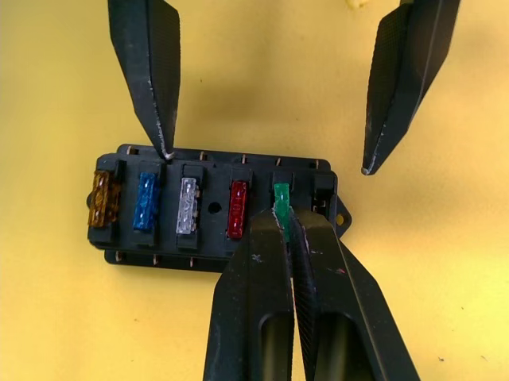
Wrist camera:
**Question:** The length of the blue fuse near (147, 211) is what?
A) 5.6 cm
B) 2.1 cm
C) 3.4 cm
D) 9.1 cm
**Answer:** B

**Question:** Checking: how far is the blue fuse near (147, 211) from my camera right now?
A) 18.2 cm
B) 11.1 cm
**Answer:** B

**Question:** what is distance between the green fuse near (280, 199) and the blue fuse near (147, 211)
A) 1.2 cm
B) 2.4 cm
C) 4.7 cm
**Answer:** C

